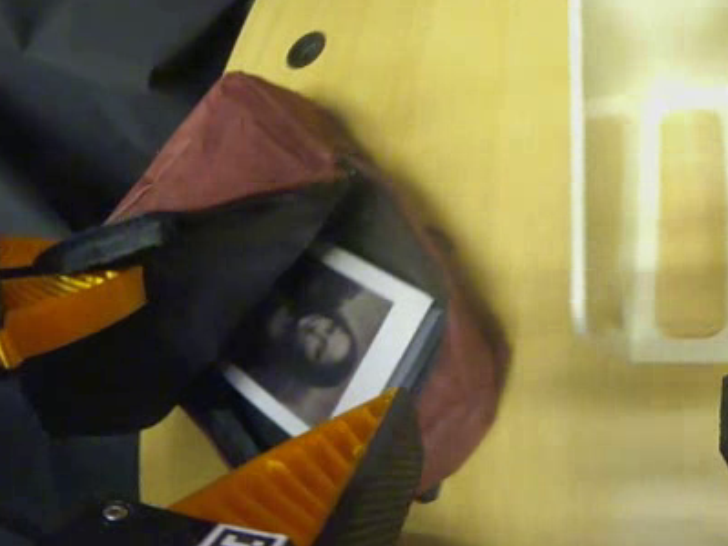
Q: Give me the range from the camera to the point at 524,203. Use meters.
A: 0.429
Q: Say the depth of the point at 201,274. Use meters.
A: 0.353
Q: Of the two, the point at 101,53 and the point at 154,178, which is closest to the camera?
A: point at 154,178
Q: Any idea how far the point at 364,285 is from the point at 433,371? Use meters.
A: 0.091
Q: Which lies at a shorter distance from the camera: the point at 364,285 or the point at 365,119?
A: point at 364,285
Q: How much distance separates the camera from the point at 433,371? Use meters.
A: 0.392
